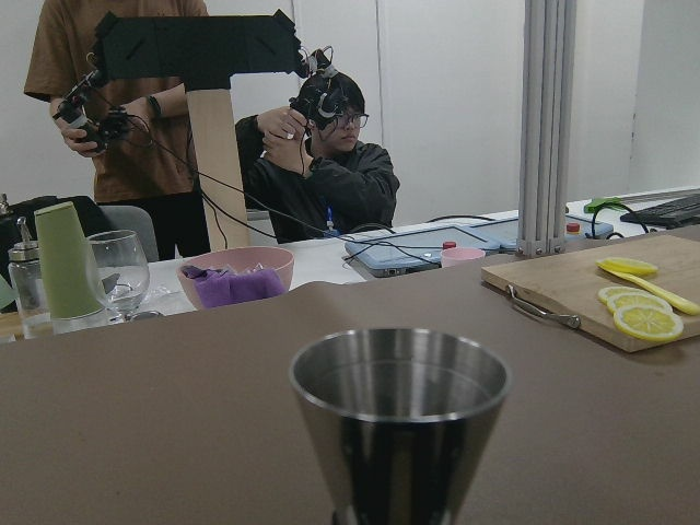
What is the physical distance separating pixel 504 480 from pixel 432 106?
260.4cm

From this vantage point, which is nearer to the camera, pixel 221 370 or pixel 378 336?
pixel 378 336

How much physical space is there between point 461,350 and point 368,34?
2.652 m

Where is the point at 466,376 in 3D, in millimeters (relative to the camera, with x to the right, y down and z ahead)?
(26, 25, 113)

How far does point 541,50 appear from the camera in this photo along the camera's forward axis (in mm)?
658

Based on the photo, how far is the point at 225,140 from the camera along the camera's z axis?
1164 mm

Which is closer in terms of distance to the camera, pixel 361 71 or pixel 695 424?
pixel 695 424

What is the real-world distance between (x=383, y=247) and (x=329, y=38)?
66.63 inches

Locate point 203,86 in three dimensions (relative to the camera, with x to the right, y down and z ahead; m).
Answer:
(-0.323, -0.394, 1.122)

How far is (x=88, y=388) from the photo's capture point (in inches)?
18.27

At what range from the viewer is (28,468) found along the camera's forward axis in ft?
1.177

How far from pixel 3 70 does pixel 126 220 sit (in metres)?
1.218

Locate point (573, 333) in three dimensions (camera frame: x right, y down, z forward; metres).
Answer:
(0.223, 0.068, 0.509)

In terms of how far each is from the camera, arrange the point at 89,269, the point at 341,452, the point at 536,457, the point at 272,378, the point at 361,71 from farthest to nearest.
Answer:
the point at 361,71 → the point at 89,269 → the point at 272,378 → the point at 536,457 → the point at 341,452

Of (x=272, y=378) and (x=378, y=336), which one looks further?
(x=272, y=378)

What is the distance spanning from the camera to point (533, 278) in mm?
616

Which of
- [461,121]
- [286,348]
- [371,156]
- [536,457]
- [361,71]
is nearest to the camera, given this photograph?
[536,457]

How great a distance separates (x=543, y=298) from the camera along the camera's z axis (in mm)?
564

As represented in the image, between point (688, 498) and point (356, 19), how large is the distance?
8.380ft

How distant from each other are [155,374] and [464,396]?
16.90 inches

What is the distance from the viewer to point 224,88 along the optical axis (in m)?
1.136

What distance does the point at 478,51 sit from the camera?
270.5cm

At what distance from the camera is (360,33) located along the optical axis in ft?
8.165
